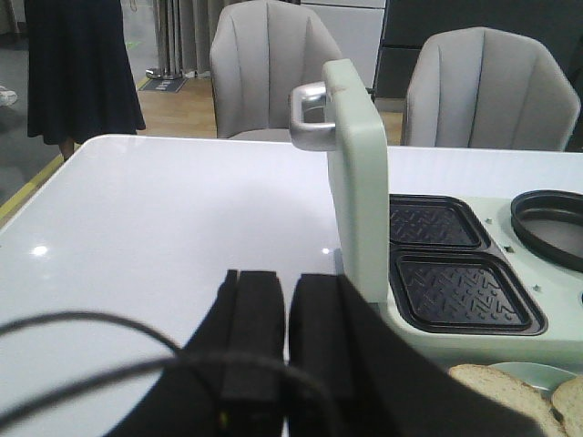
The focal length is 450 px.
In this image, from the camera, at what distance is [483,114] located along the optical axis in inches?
53.07

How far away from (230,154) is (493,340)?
1.853ft

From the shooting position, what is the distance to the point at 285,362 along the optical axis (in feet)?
0.270

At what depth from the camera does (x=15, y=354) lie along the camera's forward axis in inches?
16.73

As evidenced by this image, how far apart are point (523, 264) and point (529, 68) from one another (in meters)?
1.009

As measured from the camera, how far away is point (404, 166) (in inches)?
32.55

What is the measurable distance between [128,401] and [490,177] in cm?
67.7

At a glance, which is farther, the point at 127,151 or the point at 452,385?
the point at 127,151

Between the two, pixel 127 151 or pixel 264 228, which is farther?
pixel 127 151

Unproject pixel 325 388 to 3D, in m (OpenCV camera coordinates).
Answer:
(0.006, 0.033, 0.078)

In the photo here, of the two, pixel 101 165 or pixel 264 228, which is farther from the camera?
pixel 101 165

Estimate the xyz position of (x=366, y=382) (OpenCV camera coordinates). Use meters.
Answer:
(0.012, 0.031, 0.075)

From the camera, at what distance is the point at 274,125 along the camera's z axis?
69.80 inches

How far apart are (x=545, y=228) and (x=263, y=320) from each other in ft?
1.837

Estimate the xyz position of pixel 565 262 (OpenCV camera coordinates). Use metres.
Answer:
(0.290, 0.068, 0.479)

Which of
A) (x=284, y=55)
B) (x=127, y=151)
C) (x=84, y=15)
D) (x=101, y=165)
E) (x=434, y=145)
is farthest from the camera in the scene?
(x=84, y=15)

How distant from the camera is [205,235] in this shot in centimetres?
60.9

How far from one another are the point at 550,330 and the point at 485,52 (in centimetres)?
112.1

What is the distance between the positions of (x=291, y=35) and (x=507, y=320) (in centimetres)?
142.5

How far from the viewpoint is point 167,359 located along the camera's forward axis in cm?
8.0

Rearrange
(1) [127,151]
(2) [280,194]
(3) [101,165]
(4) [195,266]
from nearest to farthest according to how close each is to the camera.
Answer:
(4) [195,266]
(2) [280,194]
(3) [101,165]
(1) [127,151]

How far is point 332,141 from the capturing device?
1.139 ft

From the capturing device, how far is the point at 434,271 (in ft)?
1.552
